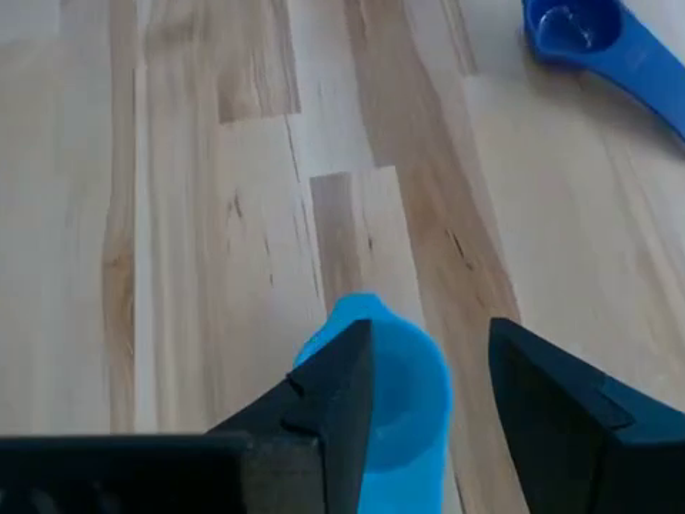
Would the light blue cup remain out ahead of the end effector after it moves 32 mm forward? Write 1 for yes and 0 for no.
1

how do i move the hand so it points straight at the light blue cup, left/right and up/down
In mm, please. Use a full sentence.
For a straight-on approach to the light blue cup, shift the end effector 1 mm to the left and 58 mm down.

